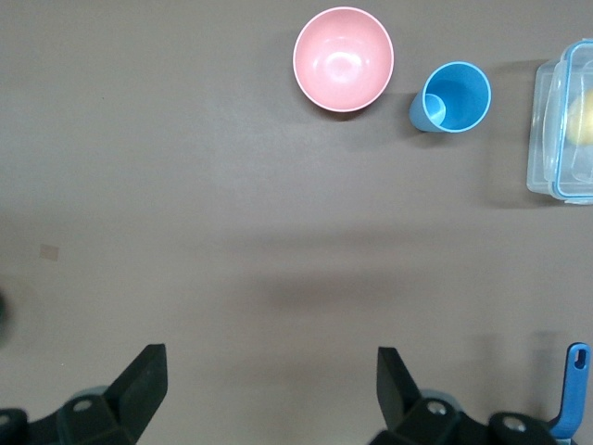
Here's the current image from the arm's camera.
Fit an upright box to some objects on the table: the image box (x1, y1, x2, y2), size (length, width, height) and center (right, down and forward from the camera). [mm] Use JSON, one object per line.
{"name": "blue cup", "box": [410, 61, 491, 133], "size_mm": [86, 81, 95], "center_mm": [199, -164, 490]}
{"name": "pink bowl", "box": [293, 6, 395, 112], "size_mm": [135, 128, 45], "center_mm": [65, -226, 510]}

